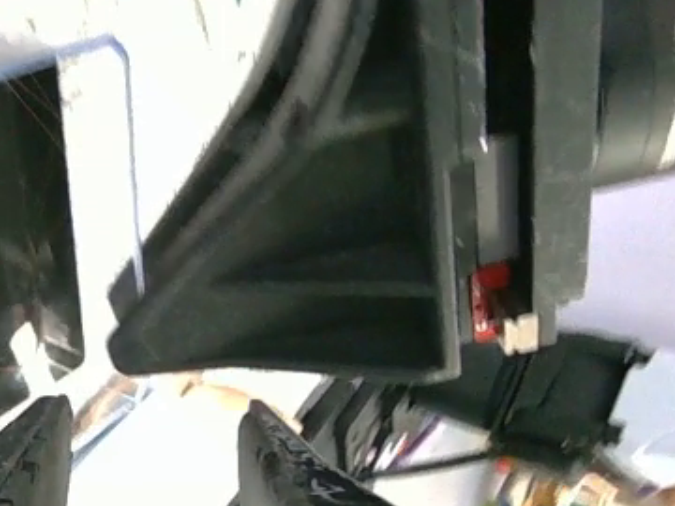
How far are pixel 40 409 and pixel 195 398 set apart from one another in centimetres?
22.6

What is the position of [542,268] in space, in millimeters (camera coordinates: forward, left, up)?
(166, -38, -3)

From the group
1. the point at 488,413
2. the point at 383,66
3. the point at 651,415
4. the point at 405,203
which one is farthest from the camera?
the point at 488,413

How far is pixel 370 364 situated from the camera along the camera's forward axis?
0.604 ft

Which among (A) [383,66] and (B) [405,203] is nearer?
(A) [383,66]

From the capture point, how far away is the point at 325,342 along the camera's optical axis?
0.188 m

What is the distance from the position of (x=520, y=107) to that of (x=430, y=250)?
1.28 inches

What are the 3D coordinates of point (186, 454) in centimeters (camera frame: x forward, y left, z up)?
(35.1, 6.7, -9.0)

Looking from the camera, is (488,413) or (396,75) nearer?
(396,75)

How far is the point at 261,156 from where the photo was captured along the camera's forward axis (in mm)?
165

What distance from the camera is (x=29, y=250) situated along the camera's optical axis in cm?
18.5

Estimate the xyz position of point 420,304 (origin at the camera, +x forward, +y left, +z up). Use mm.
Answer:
(180, -17, -11)

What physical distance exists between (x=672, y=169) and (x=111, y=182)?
169 millimetres

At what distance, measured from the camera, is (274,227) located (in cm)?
17.1

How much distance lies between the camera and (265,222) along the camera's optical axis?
0.169 meters

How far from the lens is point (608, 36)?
0.153 meters

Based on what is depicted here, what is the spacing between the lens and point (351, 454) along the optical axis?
50.7 cm

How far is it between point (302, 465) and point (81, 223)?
0.580ft

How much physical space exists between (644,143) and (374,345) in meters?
0.065

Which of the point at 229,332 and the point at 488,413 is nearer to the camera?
the point at 229,332

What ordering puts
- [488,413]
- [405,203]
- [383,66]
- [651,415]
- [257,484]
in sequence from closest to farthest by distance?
[257,484], [383,66], [405,203], [651,415], [488,413]

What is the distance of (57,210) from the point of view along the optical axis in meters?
0.190

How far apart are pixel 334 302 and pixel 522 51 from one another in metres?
0.068
